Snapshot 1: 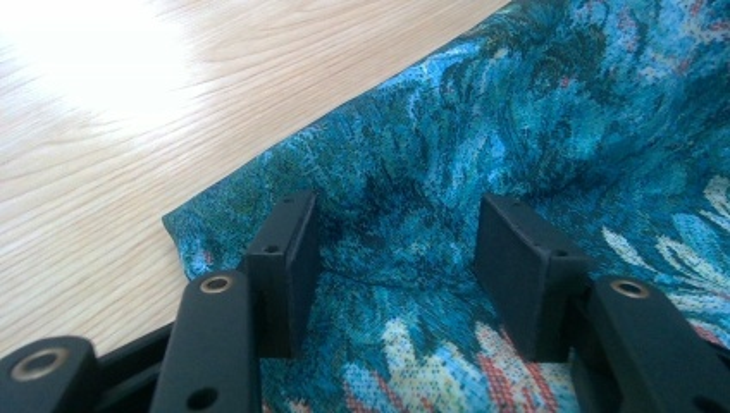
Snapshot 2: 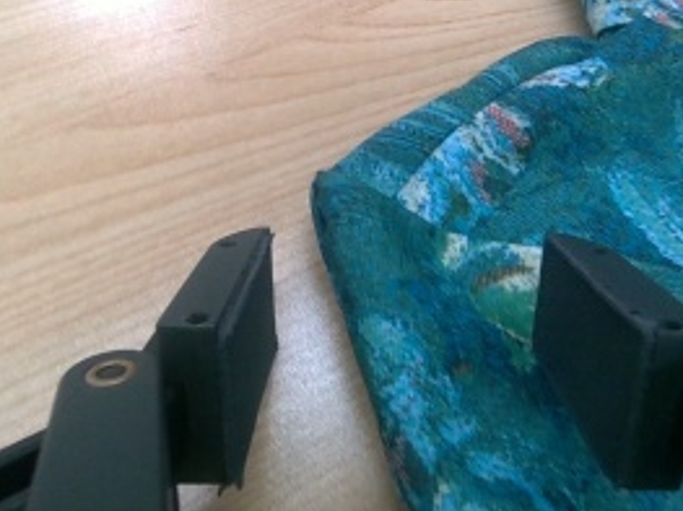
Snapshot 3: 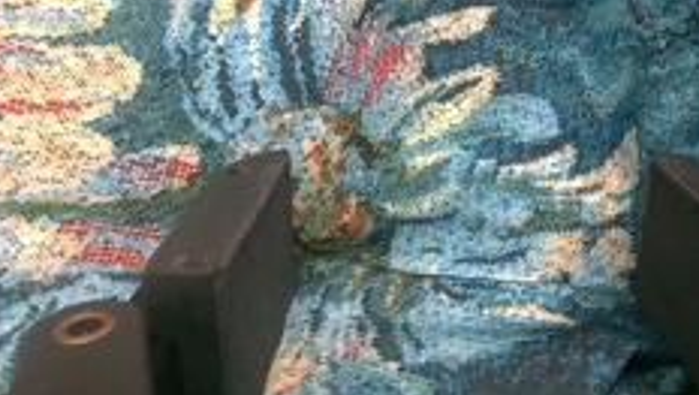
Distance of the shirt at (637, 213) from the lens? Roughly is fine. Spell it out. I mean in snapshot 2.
Eleven centimetres
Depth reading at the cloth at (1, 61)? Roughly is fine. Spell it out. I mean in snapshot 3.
Ten centimetres
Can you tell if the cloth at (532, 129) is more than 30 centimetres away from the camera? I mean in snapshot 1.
No
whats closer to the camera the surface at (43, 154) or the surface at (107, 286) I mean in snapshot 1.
The surface at (107, 286)
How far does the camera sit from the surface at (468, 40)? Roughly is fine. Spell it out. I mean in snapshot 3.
Eleven centimetres
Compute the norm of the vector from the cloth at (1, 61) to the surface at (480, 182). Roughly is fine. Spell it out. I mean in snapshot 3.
Seven centimetres
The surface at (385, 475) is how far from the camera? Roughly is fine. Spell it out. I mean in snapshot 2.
Ten centimetres
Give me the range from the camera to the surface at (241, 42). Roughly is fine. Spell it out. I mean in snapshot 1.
Seventeen centimetres
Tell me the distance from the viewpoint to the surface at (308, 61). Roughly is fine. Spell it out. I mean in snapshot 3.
Eleven centimetres
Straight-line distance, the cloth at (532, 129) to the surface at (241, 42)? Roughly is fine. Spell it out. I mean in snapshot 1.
Thirteen centimetres
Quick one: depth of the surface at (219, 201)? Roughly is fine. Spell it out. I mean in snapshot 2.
Twelve centimetres
